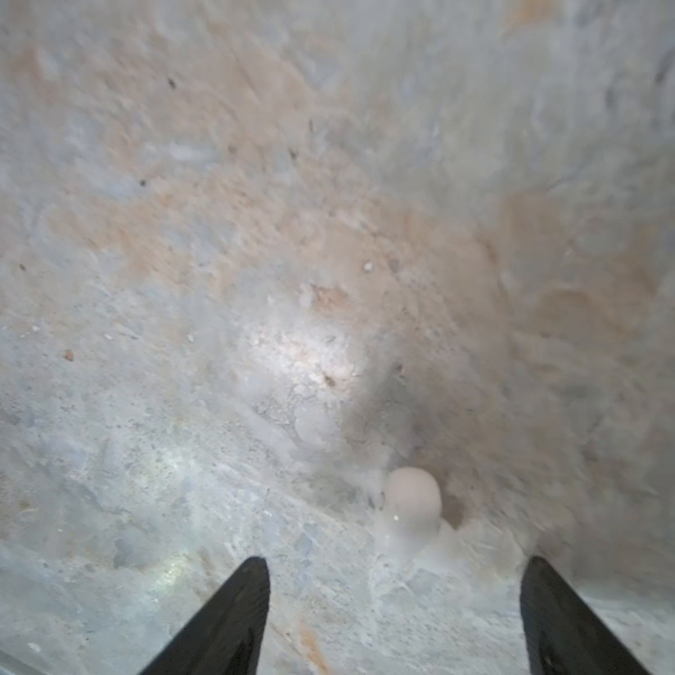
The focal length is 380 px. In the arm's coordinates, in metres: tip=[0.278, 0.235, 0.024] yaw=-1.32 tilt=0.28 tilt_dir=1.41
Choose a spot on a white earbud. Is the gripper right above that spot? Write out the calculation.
White earbud: at (411, 496)
Where the gripper would land: (402, 539)
Gap right in the image ≈ 0.003 m
Gap up in the image ≈ 0.015 m
Image right, in the arm's axes = (cos(yaw), sin(yaw)) = (cos(-1.32), sin(-1.32)) = (0.248, -0.969)
Image up, in the arm's axes = (-sin(yaw), cos(yaw)) = (0.969, 0.248)
Move = gap right × image right + gap up × image up = 0.003 × (0.248, -0.969) + 0.015 × (0.969, 0.248) = (0.015, 0.001) m
New position = tip + move = (0.278, 0.235) + (0.015, 0.001) = (0.293, 0.236) m
Length of the move = √(0.015² + 0.001²) = 0.015 m
Lined up (within 0.02 m)? 0.015 < 0.02, so yes
